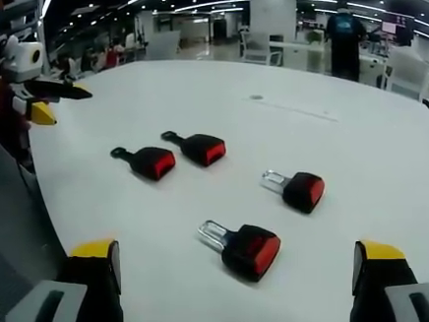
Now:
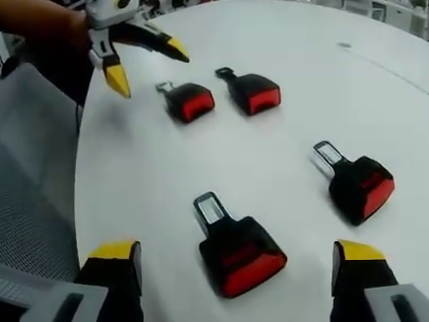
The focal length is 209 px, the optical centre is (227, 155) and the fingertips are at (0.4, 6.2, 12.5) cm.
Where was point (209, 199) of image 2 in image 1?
[209, 224]
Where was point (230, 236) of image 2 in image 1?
[241, 236]
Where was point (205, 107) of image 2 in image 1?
[169, 165]
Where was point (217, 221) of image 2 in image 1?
[225, 234]
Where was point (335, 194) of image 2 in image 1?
[288, 200]
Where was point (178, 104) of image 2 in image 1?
[147, 166]
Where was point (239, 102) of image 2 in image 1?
[193, 158]
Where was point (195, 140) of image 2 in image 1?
[171, 190]
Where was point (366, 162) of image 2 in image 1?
[302, 175]
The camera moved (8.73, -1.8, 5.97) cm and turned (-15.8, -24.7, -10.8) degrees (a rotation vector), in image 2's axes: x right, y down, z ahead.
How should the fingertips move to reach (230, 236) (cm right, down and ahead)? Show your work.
Same point in image 1: (241, 236)
Lens distortion: small
Without the rotation = (241, 236) rotated by (15.8, 24.7, 10.8) degrees = (324, 190)
Parallax in x = 324 - 230 = 94 px
Pixels from centre = 324 - 227 = 97 px
Depth = (focal length · move right - pixels from centre · move ahead) / parallax = (209 · 8.73 - 97 · 5.97) / 94 = (1824.57 - 579.09) / 94 = 1245.48 / 94 = 13.2 cm
Right of the camera ≈ 0.2 cm
Down from the camera ≈ 5.5 cm
From the fingertips = (right, down, depth) - fingertips = (0.2, 5.5, 13.2) - (0.4, 6.2, 12.5) = (-0.2, -0.7, 0.7) cm
Between the fingers? maybe
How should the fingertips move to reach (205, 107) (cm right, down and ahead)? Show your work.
Same point in image 1: (169, 165)
Lens distortion: small
Without the rotation = (169, 165) rotated by (15.8, 24.7, 10.8) degrees = (265, 104)
Parallax in x = 265 - 205 = 60 px
Pixels from centre = 265 - 227 = 38 px
Depth = (focal length · move right - pixels from centre · move ahead) / parallax = (209 · 8.73 - 38 · 5.97) / 60 = (1824.57 - 226.86) / 60 = 1597.71 / 60 = 26.6 cm
Right of the camera ≈ -3.0 cm
Down from the camera ≈ -6.1 cm
From the fingertips = (right, down, depth) - fingertips = (-3.0, -6.1, 26.6) - (0.4, 6.2, 12.5) = (-3.4, -12.3, 14.1) cm
Between the fingers? no
